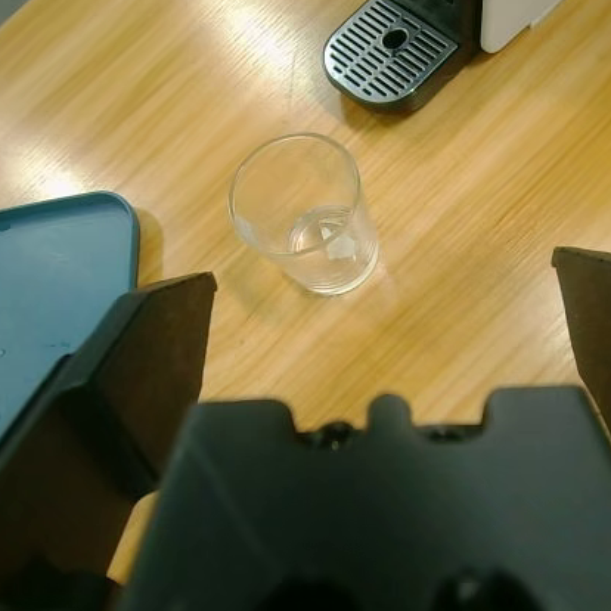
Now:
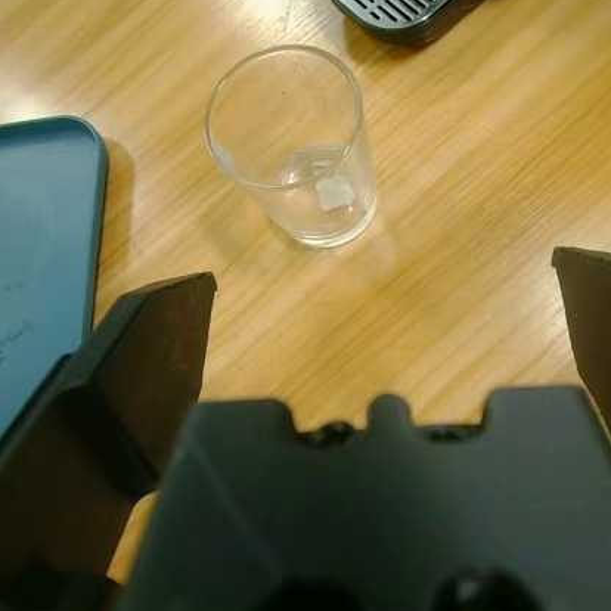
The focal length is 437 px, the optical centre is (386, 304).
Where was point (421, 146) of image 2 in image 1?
[414, 200]
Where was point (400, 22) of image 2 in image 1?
[389, 96]
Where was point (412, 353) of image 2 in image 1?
[417, 385]
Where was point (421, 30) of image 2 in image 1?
[408, 101]
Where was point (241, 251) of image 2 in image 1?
[259, 302]
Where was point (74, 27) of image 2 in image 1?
[103, 110]
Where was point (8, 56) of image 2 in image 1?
[44, 139]
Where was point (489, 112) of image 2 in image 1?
[472, 166]
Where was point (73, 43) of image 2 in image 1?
[102, 125]
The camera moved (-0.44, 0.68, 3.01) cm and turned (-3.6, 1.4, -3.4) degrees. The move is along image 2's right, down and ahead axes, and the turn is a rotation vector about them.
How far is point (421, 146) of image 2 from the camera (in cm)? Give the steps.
Match in image 1: (414, 200)
Lens distortion: small
Without the rotation = (414, 200) rotated by (3.6, -1.4, 3.4) degrees = (411, 172)
Parallax in y = 172 − 146 = 26 px
Pixels from centre = 172 − 304 = -132 px
Depth = (focal length × move down − pixels from centre × move ahead) ÷ parallax = (437 × 0.68 − (-132) × 3.01) ÷ 26 = (297.16 − (-397.32)) ÷ 26 = 694.48 ÷ 26 = 26.7 cm
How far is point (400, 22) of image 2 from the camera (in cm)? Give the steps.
Match in image 1: (389, 96)
Lens distortion: small
Without the rotation = (389, 96) rotated by (3.6, -1.4, 3.4) degrees = (392, 62)
Parallax in y = 62 − 22 = 40 px
Pixels from centre = 62 − 304 = -242 px
Depth = (focal length × move down − pixels from centre × move ahead) ÷ parallax = (437 × 0.68 − (-242) × 3.01) ÷ 40 = (297.16 − (-728.42)) ÷ 40 = 1025.58 ÷ 40 = 25.6 cm
